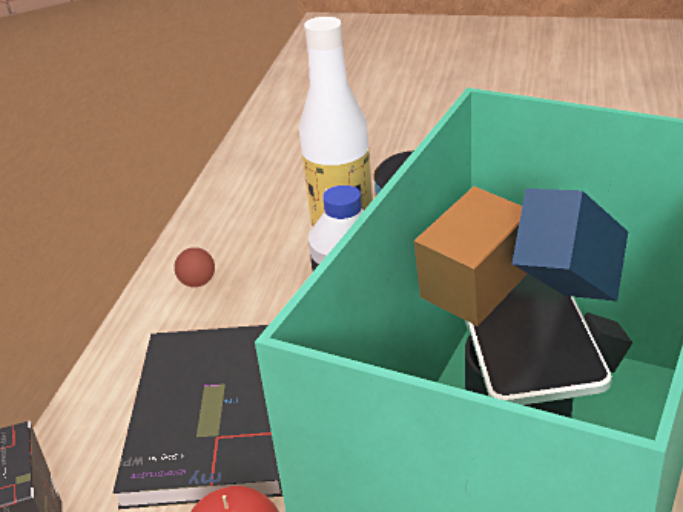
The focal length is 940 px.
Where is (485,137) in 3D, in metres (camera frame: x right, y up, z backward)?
(0.107, 0.088, -0.687)

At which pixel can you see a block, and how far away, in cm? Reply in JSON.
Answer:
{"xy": [470, 255], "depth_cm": 54.5}

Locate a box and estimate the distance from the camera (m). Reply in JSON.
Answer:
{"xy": [25, 506], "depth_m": 0.581}

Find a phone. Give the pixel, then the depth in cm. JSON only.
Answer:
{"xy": [537, 348], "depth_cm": 54.3}

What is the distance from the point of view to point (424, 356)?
0.698 meters

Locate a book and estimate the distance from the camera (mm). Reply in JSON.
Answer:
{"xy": [198, 420], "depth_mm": 710}

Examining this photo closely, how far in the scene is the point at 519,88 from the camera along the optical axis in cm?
115.8

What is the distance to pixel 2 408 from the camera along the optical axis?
1841 mm

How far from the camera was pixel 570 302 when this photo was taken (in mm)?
579

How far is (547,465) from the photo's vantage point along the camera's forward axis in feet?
1.381

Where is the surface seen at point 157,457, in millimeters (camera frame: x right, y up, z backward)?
(-132, -145, -684)

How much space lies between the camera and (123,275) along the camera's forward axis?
7.103ft

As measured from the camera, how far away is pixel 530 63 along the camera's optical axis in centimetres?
121.3

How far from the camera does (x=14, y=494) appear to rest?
1.909 ft
